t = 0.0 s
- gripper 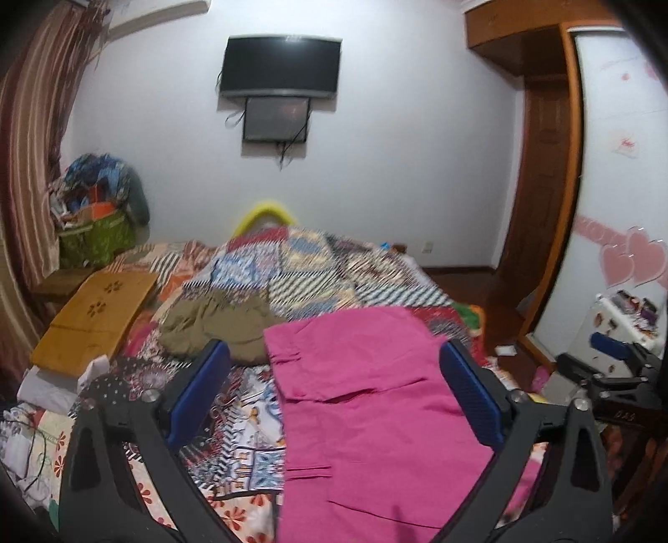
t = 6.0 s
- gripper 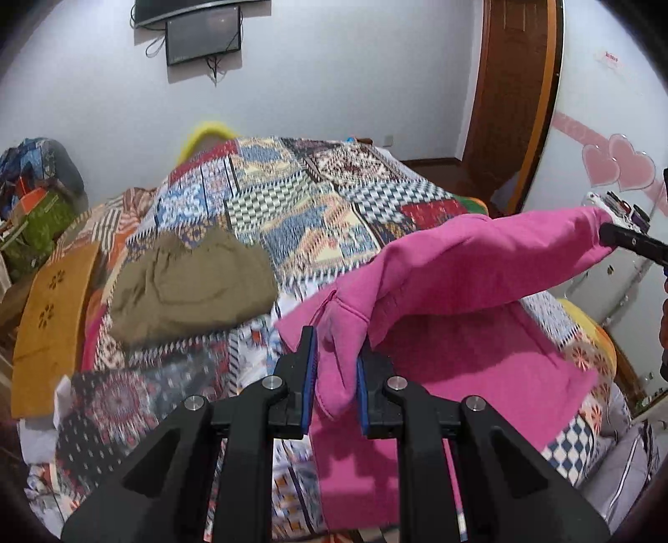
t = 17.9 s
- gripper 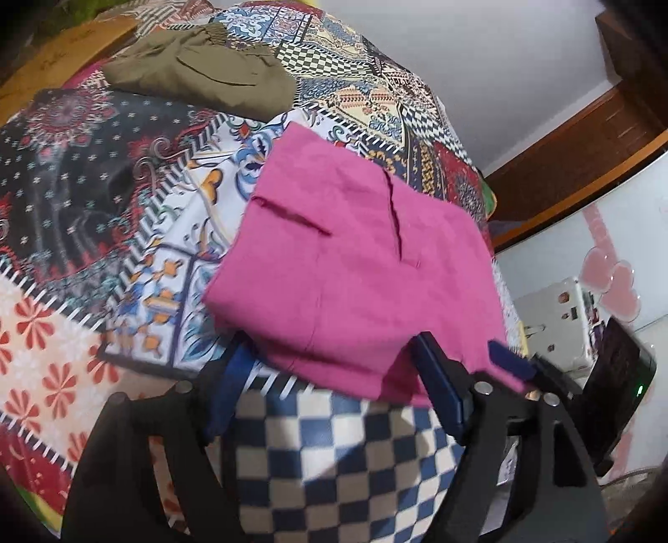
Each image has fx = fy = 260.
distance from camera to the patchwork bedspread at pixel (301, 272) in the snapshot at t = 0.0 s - 30.0 in
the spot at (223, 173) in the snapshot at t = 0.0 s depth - 57.0 in
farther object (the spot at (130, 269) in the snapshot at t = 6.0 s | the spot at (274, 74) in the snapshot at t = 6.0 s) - the spot at (274, 74) in the snapshot at t = 6.0 s
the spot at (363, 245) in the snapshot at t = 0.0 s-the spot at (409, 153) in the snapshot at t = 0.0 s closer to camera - the spot at (363, 245) in the snapshot at t = 0.0 s
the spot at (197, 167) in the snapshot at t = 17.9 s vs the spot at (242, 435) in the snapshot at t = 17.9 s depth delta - 4.1 in
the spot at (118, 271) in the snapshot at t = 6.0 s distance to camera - 16.1 in
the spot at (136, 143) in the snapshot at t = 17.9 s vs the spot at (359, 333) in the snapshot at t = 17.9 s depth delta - 1.1 in
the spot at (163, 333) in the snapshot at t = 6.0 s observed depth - 10.4 in
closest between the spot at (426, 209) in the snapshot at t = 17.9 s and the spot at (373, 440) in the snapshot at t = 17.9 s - the spot at (373, 440) in the snapshot at t = 17.9 s
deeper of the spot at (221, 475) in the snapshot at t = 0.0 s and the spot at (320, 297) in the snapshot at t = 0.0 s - the spot at (320, 297) in the snapshot at t = 0.0 s
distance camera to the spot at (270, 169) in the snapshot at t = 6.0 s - 23.5 in
